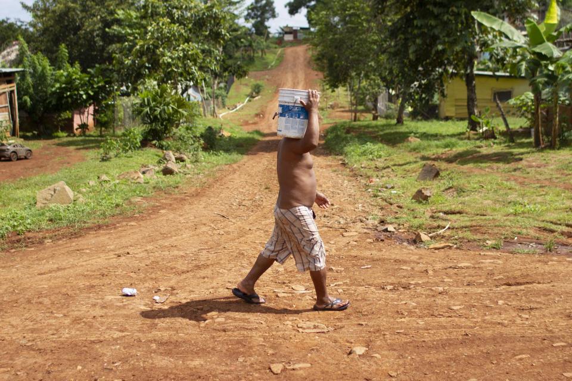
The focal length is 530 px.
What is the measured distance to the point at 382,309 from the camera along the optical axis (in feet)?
14.7

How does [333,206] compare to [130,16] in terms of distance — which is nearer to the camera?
[333,206]

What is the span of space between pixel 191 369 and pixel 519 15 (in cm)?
1932

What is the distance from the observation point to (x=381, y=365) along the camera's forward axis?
345cm

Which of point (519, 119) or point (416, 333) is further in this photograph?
point (519, 119)

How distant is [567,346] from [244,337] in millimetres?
2213

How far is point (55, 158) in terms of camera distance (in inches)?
623

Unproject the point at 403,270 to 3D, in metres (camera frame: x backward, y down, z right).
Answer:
(-5.64, 0.85, 1.25)

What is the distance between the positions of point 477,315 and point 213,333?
6.84 ft

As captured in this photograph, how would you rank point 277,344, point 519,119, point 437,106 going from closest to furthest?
point 277,344
point 519,119
point 437,106

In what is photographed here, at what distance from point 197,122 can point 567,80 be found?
16663 millimetres

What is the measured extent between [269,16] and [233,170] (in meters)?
67.4

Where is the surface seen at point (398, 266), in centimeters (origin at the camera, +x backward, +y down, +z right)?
(-577, 84, 123)

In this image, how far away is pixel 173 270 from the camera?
5859 millimetres

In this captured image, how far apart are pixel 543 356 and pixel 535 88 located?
10.5 metres

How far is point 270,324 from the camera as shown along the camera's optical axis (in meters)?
4.19

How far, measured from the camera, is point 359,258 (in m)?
6.23

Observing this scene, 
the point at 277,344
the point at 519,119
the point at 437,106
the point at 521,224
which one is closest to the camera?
the point at 277,344

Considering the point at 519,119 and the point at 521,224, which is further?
the point at 519,119

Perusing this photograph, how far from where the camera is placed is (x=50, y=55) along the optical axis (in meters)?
31.1

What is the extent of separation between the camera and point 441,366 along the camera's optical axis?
11.1 feet

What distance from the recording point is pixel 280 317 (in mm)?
4379

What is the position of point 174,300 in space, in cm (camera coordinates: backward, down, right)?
(-484, 101, -102)
